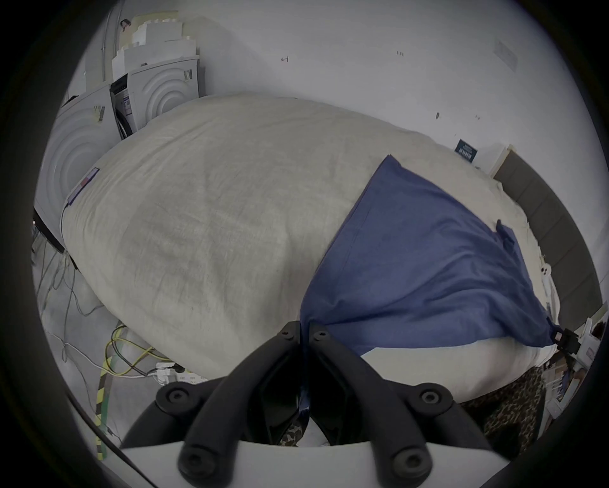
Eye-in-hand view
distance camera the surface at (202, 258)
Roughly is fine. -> Approximately 19 centimeters.
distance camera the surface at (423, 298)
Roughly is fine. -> Approximately 20 centimeters.
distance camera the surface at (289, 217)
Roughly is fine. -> Approximately 24 centimeters.
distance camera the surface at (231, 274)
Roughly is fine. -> Approximately 19 centimeters.
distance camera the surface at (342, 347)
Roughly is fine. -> Approximately 8 centimeters.
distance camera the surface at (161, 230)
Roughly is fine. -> Approximately 21 centimeters.
